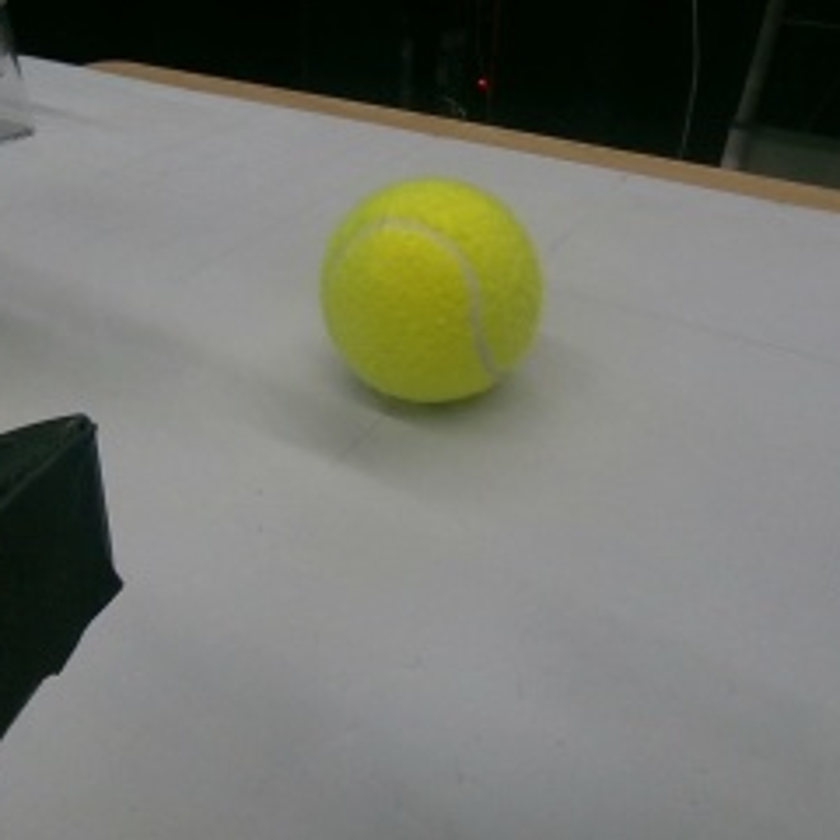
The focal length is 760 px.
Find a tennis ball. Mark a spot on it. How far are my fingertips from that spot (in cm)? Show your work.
Where the fingertips would meet: pixel (474, 478), depth ≈ 11.2 cm
Tennis ball: pixel (435, 288), depth ≈ 20.1 cm
Ahead = object depth − fingertip depth = 20.1 − 11.2 = 8.9 cm
Right of the fingertips ≈ -0.3 cm
Down from the fingertips ≈ -4.3 cm
Total distance = √(ahead² + right² + down²) = √(8.9² + (-0.3)² + (-4.3)²) = 9.9 cm
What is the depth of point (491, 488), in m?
0.212
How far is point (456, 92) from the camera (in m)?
1.884
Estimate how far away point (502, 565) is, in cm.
18.9
